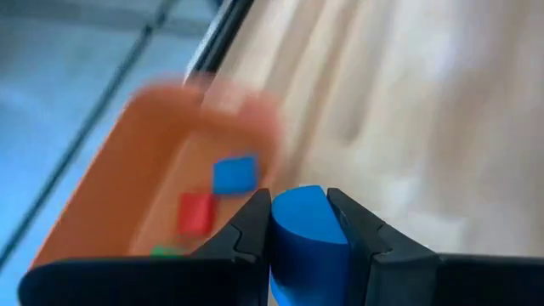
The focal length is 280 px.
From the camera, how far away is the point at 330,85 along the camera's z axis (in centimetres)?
29.0

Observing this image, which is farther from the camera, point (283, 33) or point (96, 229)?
point (283, 33)

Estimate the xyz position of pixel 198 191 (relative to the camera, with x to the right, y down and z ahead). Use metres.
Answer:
(-0.074, 0.035, 0.271)

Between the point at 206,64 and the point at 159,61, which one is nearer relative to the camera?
the point at 206,64

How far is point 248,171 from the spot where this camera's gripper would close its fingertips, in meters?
0.134

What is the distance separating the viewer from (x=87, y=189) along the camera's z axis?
218 millimetres

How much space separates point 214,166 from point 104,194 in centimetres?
9.5

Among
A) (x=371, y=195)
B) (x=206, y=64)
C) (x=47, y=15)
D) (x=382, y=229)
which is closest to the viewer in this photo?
(x=382, y=229)

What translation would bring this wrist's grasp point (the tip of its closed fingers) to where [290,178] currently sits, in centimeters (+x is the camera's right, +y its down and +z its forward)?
(0.5, 0.3, 14.9)

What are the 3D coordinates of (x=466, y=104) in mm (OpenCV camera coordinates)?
(174, -46, 246)

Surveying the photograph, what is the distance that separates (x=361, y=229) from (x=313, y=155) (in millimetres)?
192

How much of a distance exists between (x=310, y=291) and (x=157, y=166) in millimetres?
235

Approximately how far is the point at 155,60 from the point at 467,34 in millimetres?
1838

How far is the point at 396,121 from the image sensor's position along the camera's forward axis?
0.256 meters

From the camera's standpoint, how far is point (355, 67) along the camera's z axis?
0.954ft

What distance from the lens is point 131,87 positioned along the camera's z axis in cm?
172.4

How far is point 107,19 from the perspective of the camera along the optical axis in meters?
2.078

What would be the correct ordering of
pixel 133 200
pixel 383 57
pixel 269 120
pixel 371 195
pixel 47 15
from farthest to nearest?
pixel 47 15, pixel 383 57, pixel 133 200, pixel 371 195, pixel 269 120

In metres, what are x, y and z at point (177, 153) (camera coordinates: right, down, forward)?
(-0.102, -0.002, 0.290)

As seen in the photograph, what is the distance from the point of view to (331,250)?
0.242 feet

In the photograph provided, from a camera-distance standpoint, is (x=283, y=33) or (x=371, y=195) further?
(x=283, y=33)

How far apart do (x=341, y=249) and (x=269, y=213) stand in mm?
23

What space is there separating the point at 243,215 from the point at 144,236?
22.5cm

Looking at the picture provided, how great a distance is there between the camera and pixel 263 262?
7.3 cm

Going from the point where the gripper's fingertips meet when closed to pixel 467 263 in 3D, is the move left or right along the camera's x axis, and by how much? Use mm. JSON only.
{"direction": "right", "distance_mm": 16}

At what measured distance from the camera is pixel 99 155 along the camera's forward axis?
22.1 cm

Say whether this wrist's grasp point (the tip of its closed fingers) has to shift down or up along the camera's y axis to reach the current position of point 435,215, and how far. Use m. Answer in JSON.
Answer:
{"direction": "down", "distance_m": 0.028}
